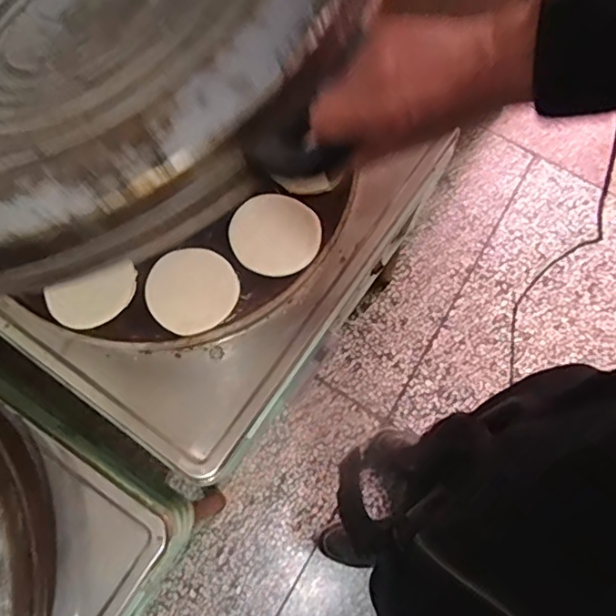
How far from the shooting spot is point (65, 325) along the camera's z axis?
68.6cm

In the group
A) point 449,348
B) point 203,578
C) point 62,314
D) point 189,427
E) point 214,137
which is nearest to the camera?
point 214,137

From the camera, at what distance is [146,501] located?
0.698 metres

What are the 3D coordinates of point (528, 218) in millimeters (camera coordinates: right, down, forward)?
(607, -247, 1564)

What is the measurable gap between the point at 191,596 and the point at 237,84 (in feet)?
4.025

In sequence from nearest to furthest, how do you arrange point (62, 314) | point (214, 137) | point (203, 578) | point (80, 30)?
point (214, 137), point (80, 30), point (62, 314), point (203, 578)

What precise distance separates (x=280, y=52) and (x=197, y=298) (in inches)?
14.04

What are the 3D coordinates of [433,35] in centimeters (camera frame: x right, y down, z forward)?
(8.3, -18.1, 37.2)

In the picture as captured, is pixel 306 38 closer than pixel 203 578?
Yes

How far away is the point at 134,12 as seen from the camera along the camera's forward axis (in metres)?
0.524

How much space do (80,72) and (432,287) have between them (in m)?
1.148

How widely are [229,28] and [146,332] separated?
1.244 feet

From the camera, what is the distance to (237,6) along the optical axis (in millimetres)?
471

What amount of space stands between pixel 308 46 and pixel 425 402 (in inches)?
44.20

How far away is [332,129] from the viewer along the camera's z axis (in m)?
0.383

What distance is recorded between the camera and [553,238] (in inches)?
61.04

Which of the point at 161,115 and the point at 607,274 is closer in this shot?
the point at 161,115

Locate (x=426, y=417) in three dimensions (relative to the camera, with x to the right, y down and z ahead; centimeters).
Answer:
(29.5, 27.5, 140.6)

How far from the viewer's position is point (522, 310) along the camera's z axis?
1.492 metres

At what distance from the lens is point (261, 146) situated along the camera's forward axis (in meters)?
0.401

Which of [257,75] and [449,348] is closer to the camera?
[257,75]

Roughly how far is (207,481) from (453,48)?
0.566 metres

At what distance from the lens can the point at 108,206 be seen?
40.4cm
